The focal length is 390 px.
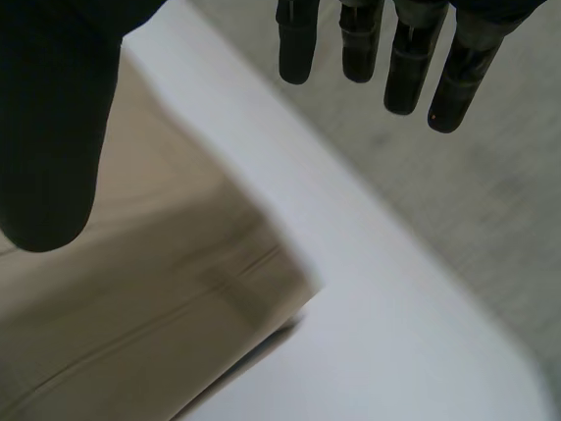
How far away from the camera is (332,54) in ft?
2.061

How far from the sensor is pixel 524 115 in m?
0.545

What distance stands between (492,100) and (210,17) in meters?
0.489

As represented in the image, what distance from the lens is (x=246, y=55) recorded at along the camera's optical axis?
686 millimetres

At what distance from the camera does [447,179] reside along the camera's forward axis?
2.012 ft

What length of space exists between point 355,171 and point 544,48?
1.022ft

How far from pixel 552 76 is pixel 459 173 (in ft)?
0.569

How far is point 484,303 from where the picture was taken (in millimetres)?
650

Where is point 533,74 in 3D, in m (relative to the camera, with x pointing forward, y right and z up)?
(0.527, 0.347, 0.187)

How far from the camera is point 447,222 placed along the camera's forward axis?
24.98 inches

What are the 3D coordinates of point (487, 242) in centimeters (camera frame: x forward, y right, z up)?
(61.9, 33.6, -5.3)

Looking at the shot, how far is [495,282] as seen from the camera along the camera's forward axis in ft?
2.081

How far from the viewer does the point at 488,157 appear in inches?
22.81

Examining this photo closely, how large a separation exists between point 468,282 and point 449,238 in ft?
0.274

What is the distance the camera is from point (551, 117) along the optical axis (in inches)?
21.03

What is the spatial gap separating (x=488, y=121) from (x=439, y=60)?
0.377ft

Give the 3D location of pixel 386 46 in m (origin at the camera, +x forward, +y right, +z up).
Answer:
(0.594, 0.163, 0.251)
